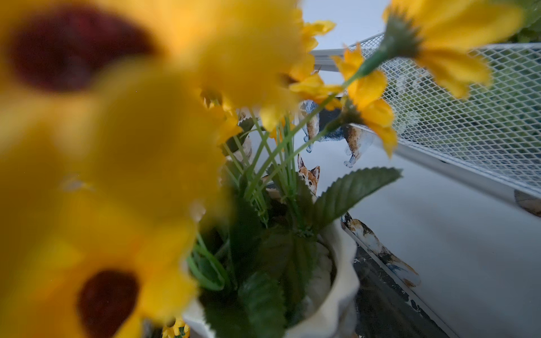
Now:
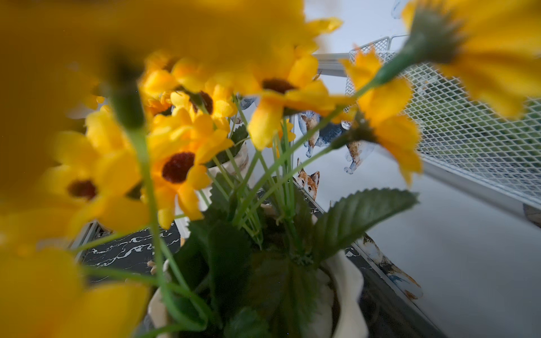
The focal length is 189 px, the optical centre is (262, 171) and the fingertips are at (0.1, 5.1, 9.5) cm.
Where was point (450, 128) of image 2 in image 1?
[443, 119]
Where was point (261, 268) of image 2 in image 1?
[268, 241]
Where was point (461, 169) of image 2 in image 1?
[453, 158]
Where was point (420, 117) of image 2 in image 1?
[415, 109]
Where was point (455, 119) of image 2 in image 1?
[447, 110]
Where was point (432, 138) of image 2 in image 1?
[426, 129]
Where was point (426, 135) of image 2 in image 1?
[420, 126]
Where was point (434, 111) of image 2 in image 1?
[428, 103]
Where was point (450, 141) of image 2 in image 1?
[443, 131]
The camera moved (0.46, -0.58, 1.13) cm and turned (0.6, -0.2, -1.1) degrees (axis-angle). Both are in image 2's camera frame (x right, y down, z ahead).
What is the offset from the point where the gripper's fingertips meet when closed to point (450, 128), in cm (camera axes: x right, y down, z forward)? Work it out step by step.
Same point in image 1: (443, 119)
Lens distortion: small
Corrected for the turn = (443, 119) rotated by (-0.6, 0.2, 1.1) degrees = (445, 124)
Shift in x = 445 - 450 = -5 px, too small to triangulate
Depth ~ 19.6 cm
Right of the camera ~ 19.6 cm
Down from the camera ~ -4.2 cm
Offset = (right, down, depth) - fingertips = (19.6, -4.2, 19.6) - (0.1, 5.1, 9.5) = (19.5, -9.3, 10.1) cm
Between the fingers? no
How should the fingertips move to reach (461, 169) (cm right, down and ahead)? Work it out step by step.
Same point in image 1: (453, 158)
Lens distortion: small
Corrected for the turn = (453, 158) rotated by (-0.6, 0.2, 1.1) degrees = (454, 164)
Shift in x = 454 - 461 = -7 px, too small to triangulate
Depth ~ 19.6 cm
Right of the camera = (x - centre x) * depth / focal length = (461 - 262) * 19.6 / 189 = 20.6 cm
Down from the camera = (y - centre y) * depth / focal length = (169 - 171) * 19.6 / 189 = -0.2 cm
Offset = (right, down, depth) - fingertips = (20.6, -0.2, 19.6) - (0.1, 5.1, 9.5) = (20.5, -5.3, 10.1) cm
Between the fingers? no
